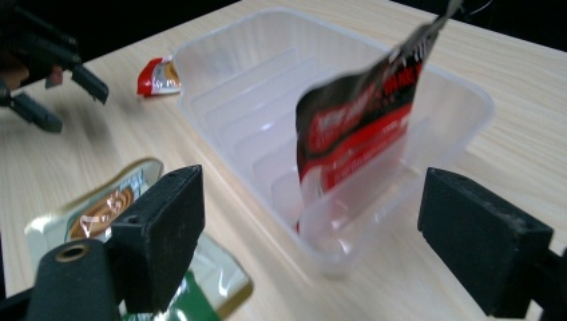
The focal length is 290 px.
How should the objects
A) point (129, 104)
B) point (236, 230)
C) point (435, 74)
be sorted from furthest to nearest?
1. point (129, 104)
2. point (236, 230)
3. point (435, 74)

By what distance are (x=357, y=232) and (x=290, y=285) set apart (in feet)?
0.212

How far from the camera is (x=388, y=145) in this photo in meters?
0.198

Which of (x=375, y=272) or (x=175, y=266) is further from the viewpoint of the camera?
(x=375, y=272)

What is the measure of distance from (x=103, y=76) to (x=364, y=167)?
0.418 m

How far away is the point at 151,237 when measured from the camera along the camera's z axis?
0.208 ft

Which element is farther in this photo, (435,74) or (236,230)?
(236,230)

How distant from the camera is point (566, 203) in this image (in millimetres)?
224

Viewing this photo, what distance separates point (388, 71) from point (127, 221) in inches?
5.48

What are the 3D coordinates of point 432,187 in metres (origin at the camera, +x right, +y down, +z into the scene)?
(0.046, 0.009, 0.090)

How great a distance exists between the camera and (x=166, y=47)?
1.540 ft

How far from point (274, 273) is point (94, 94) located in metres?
0.271

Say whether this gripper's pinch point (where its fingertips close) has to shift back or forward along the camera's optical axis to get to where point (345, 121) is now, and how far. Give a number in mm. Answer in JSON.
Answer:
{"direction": "forward", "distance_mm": 45}

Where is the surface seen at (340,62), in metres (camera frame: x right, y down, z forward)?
(0.053, -0.091, 0.269)

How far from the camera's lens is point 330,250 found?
0.710 ft

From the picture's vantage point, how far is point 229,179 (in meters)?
0.274

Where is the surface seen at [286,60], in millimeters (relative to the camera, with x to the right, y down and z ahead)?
(4, -102, 298)

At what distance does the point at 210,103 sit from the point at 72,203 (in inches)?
6.20

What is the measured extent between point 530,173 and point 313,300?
0.212m

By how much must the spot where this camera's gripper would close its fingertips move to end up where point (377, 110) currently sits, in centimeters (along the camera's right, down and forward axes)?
(4.7, -3.6, 5.9)

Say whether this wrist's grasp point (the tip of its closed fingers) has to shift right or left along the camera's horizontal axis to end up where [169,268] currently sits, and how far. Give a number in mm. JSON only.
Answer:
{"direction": "left", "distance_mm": 37}

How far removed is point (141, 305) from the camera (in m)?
0.066

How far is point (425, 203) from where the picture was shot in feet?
0.309

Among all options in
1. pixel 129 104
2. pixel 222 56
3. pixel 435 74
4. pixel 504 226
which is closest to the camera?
pixel 504 226

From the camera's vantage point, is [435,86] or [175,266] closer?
[175,266]

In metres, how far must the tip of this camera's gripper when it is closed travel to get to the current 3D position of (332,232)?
0.127

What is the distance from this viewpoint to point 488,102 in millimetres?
176
